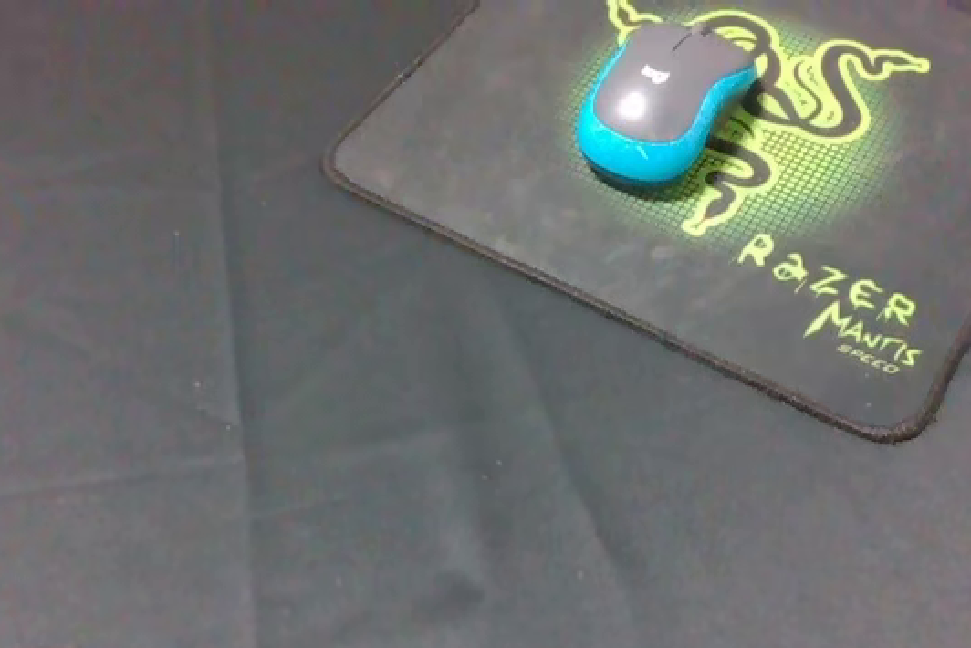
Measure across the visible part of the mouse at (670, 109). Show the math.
Actual span ≈ 5.1 cm
Endpoints: (607, 62), (706, 136)
Span in the image = sqrt((706 - 607)^2 + (136 - 62)^2) = 124 px
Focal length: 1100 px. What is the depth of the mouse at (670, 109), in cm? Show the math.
Depth = focal length * actual span / span in the image = 1100 * 5.1 / 124 = 45.2 cm
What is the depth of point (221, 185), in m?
0.47
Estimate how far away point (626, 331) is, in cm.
42.8
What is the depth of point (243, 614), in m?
0.36
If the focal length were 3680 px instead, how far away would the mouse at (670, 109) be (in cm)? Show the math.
Depth = focal length * actual span / span in the image = 3680 * 5.1 / 124 = 151.4 cm
